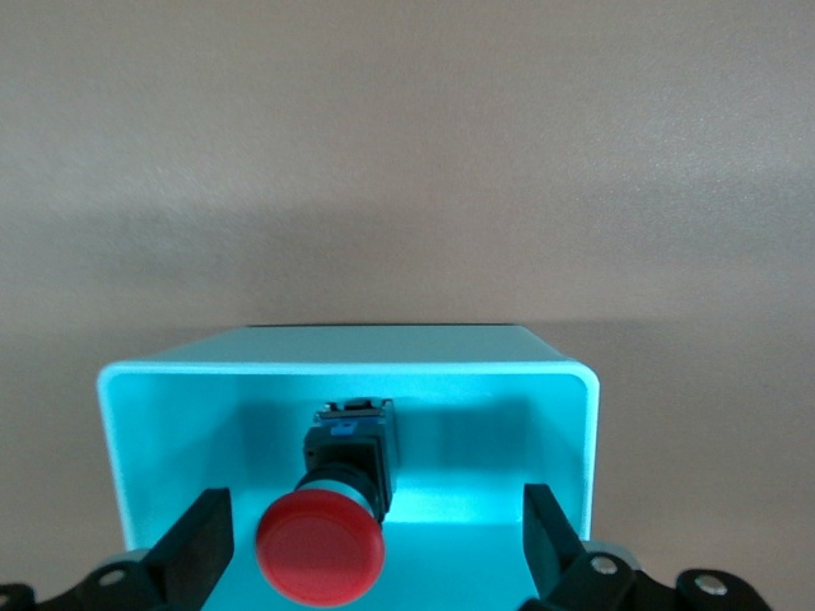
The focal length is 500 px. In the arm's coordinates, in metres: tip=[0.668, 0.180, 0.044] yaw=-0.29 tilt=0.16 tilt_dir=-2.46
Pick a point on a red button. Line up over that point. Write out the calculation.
Red button: at (322, 546)
Spot straight below the gripper: (380, 497)
Offset right in the picture ≈ -0.013 m
Offset up in the picture ≈ 0.000 m
Picture right, in the arm's axes = (cos(yaw), sin(yaw)) = (cos(-0.29), sin(-0.29)) = (0.958, -0.286)
Picture up, in the arm's axes = (-sin(yaw), cos(yaw)) = (0.286, 0.958)
Move = offset right · picture right + offset up · picture up = -0.013 · (0.958, -0.286) + 0.000 · (0.286, 0.958) = (-0.012, 0.004) m
Target = tip + move = (0.668, 0.180) + (-0.012, 0.004) = (0.656, 0.184) m
Length of the move = √((-0.012)² + 0.004²) = 0.013 m
Already lined up (within 0.02 m)? 0.013 < 0.02, so yes
